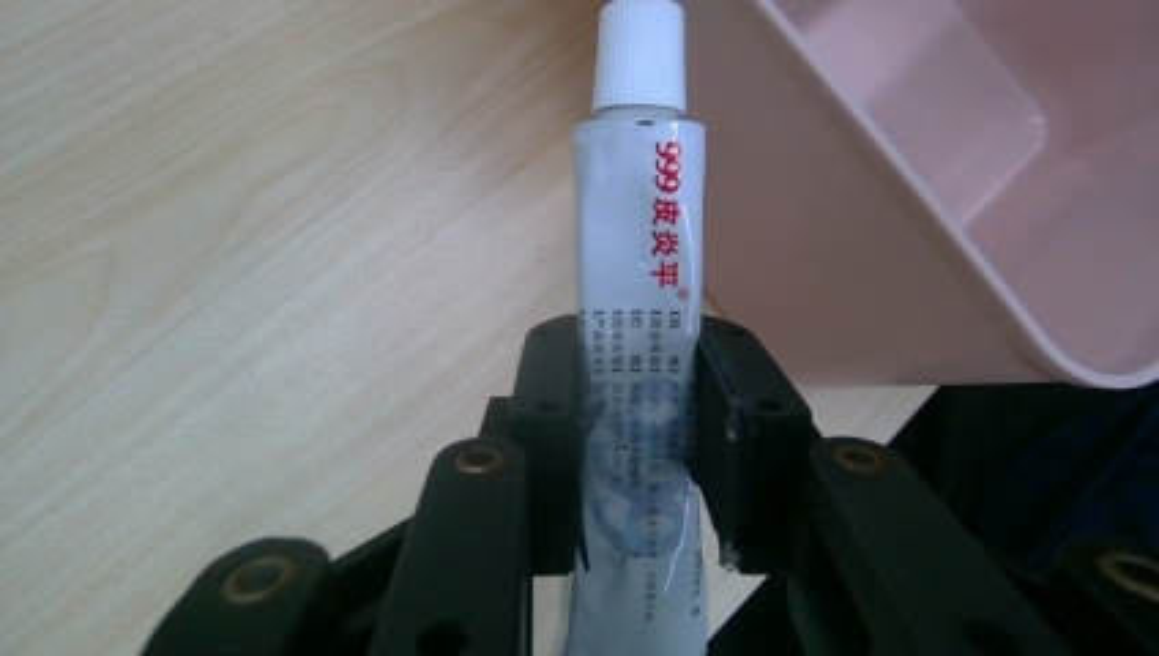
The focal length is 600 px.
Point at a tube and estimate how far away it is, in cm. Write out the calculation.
Position in the image: (641, 340)
Edge pixels: (578, 328), (698, 328)
Apparent size = 698 − 578 = 120 px
True size ≈ 2.0 cm
Distance from the camera = focal length × true size ÷ apparent size = 600 × 2.0 ÷ 120 = 10.0 cm
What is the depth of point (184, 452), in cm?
20.4
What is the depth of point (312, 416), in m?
0.214
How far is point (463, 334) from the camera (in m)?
0.229
